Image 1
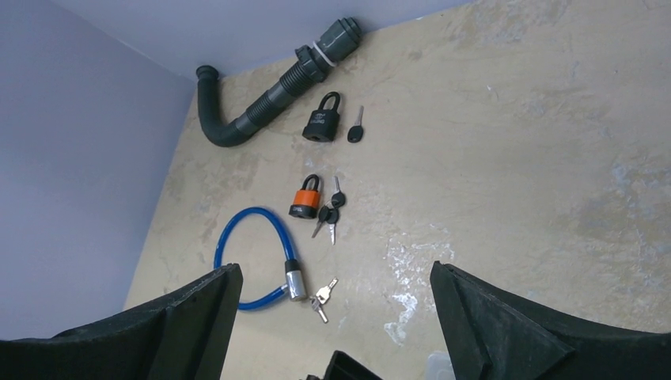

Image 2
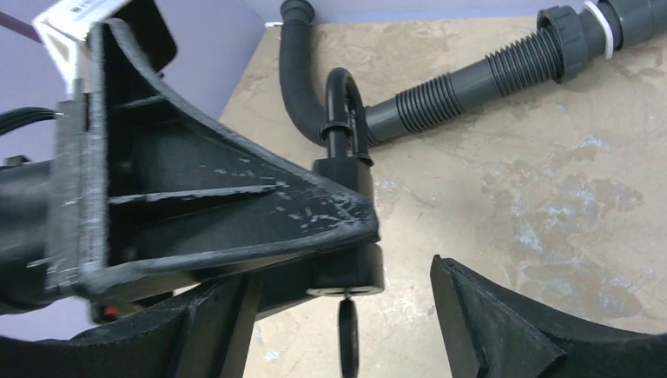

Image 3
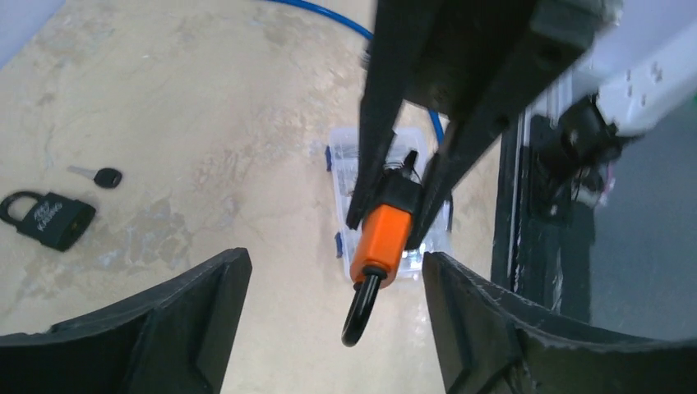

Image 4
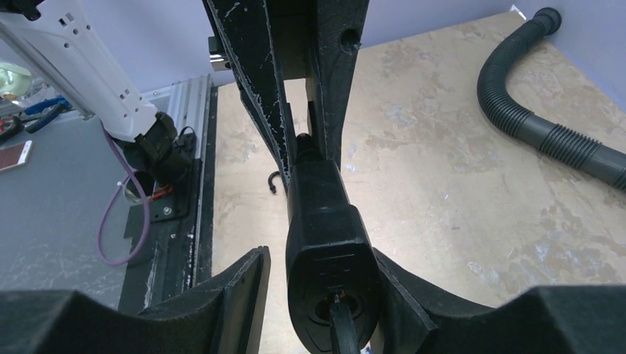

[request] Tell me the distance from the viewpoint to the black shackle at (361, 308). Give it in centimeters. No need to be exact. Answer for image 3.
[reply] 14
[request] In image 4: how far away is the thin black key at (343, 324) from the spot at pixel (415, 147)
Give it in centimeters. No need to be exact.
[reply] 51
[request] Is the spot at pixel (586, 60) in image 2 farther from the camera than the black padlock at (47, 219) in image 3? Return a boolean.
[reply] false
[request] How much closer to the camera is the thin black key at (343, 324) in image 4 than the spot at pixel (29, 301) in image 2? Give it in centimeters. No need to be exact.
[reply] 6
